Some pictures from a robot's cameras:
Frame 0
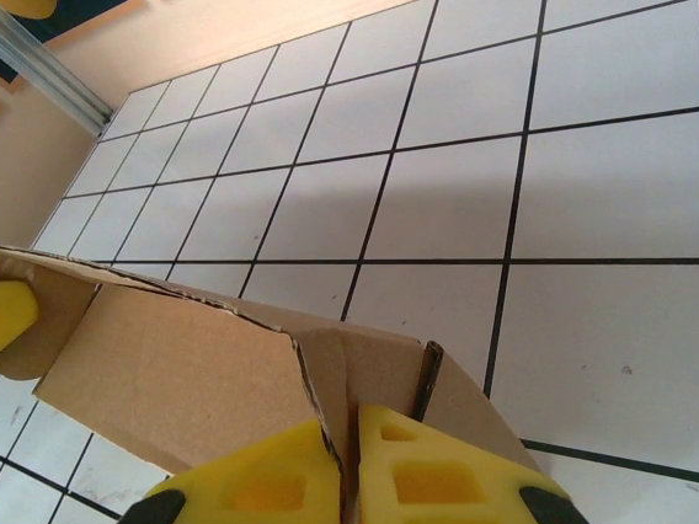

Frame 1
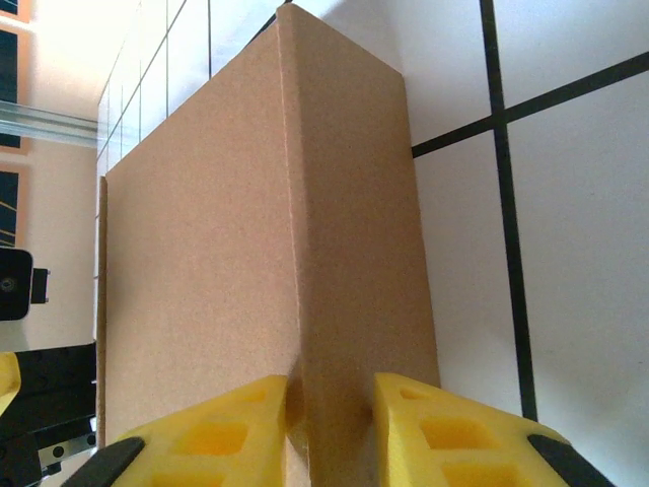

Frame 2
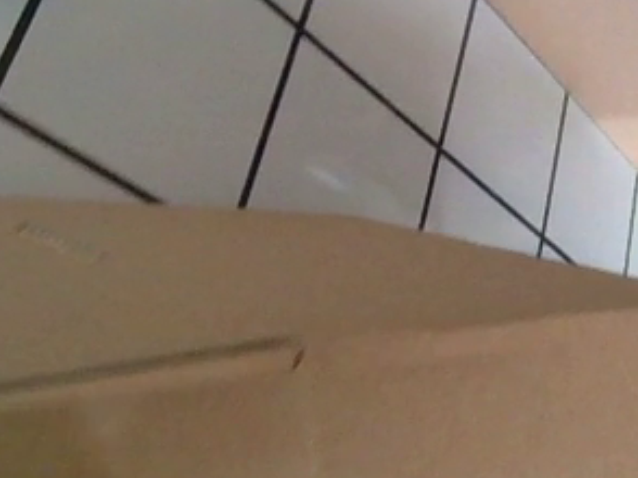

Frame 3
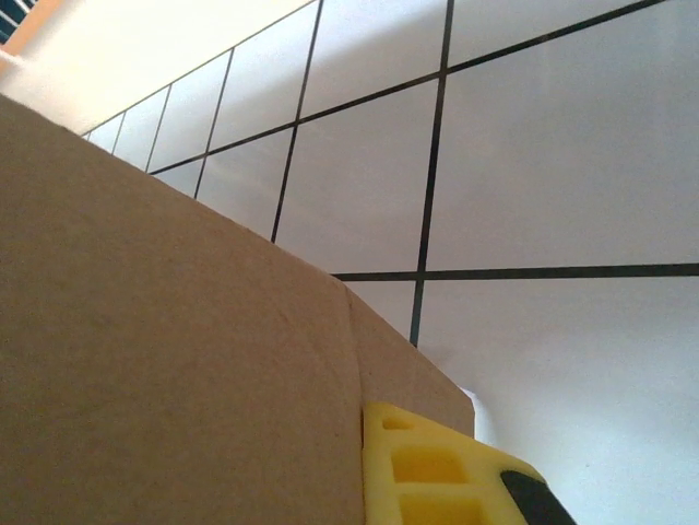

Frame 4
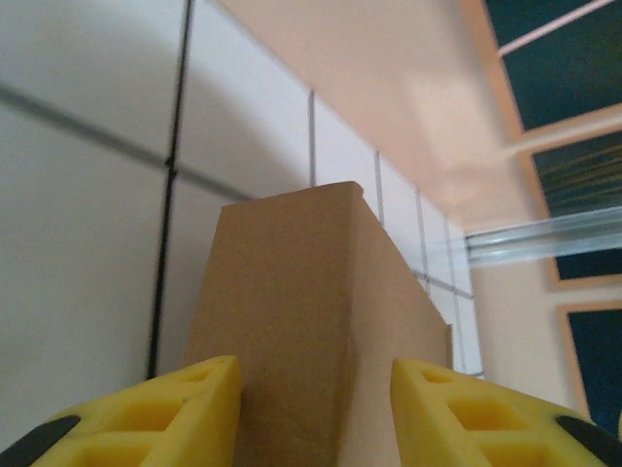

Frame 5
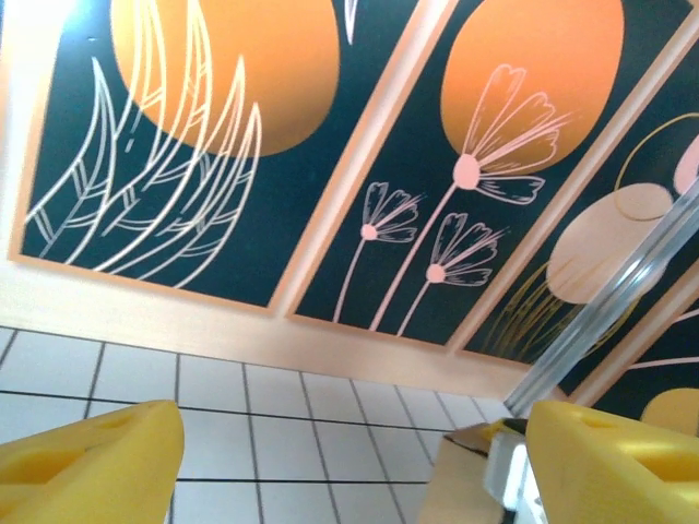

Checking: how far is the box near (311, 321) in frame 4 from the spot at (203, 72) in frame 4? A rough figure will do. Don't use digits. Five inches
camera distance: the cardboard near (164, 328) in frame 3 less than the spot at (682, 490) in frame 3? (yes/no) Yes
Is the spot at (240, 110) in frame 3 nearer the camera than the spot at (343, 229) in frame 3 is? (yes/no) No
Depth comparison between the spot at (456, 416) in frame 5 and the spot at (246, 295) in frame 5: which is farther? The spot at (456, 416) in frame 5
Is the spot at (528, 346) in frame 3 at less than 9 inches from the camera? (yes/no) Yes
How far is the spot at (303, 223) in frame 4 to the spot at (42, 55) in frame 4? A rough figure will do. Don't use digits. Four inches
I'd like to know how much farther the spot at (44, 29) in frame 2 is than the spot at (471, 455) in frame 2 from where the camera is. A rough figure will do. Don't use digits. Five inches
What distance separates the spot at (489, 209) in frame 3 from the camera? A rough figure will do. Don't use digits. Seven inches
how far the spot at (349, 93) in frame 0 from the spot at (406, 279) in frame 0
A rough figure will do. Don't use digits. Nine inches
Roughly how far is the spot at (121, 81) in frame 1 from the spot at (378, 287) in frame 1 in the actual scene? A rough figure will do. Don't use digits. Twenty-two inches
